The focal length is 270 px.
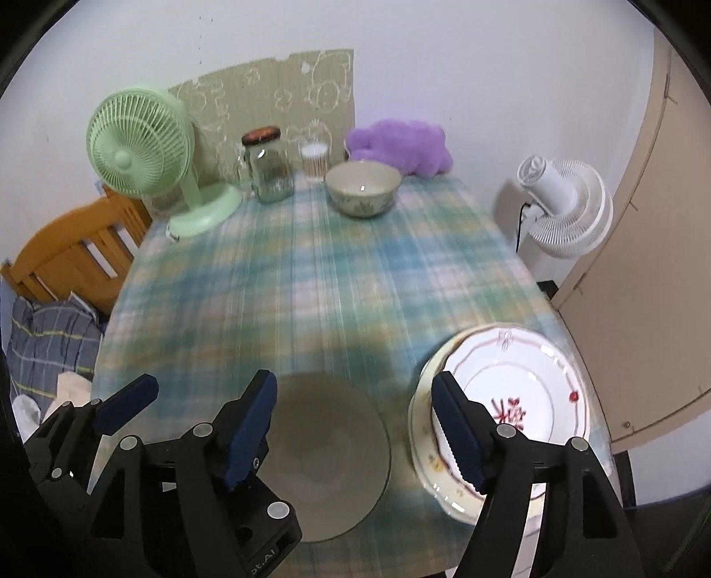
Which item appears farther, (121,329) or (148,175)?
(121,329)

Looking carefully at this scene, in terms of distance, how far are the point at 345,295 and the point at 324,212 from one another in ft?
0.619

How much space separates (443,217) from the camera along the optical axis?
444mm

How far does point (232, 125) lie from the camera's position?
44.4 cm

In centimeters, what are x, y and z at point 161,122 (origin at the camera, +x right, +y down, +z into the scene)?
(-26.6, -25.3, 24.3)

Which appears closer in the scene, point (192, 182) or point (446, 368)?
point (446, 368)

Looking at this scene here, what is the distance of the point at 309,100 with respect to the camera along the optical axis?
0.440 m

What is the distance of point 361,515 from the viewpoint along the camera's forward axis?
0.462ft

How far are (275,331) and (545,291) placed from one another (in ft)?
4.748

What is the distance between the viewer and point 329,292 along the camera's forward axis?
0.354 m

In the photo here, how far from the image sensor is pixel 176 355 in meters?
0.303

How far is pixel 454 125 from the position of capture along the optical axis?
1.697ft

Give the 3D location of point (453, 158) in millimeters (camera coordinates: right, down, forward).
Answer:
(256, -372, 594)

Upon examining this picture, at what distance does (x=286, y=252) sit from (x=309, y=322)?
0.439 ft

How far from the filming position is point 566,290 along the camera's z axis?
1.059 metres

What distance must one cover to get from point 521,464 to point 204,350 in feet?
1.133

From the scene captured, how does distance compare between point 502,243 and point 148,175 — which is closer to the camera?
point 148,175

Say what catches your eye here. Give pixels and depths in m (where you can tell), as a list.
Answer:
- large grey-green bowl (329, 454): 0.178 m
- small floral bowl (362, 189)
